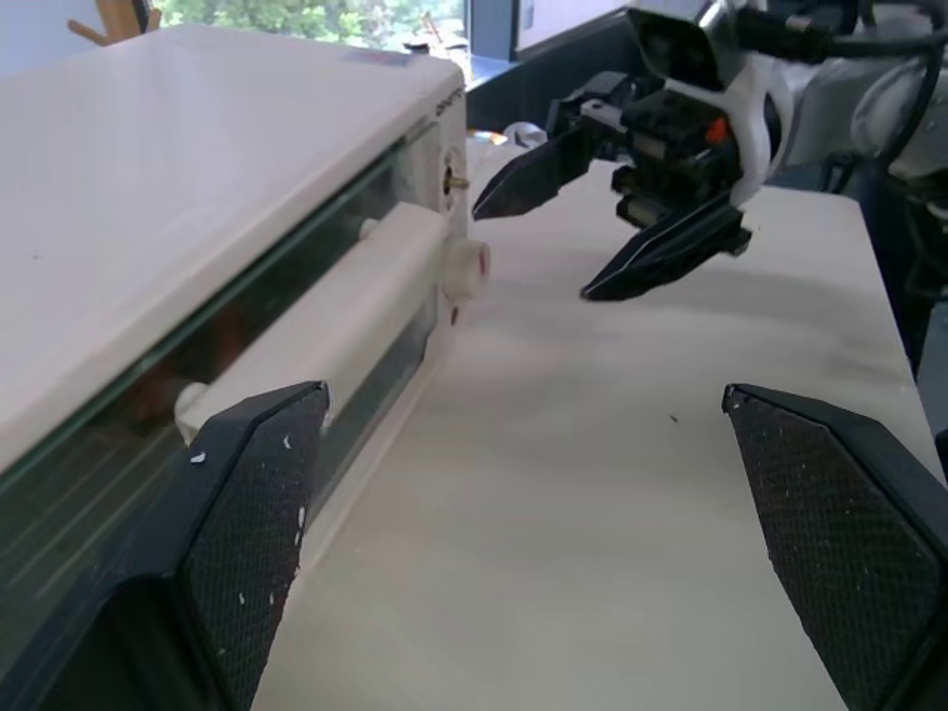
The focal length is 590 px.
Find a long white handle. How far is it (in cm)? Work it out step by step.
Pixel: (334, 334)
Edge pixels: (293, 304), (362, 379)
Size in the image = √((362 - 293)² + (379 - 304)²) = 102 px
Actual size ≈ 3.4 cm
Distance from the camera = focal length × actual size / size in the image = 590 × 3.4 / 102 = 19.7 cm
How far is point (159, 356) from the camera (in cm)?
15.6
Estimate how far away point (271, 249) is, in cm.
18.6
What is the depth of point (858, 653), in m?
0.068
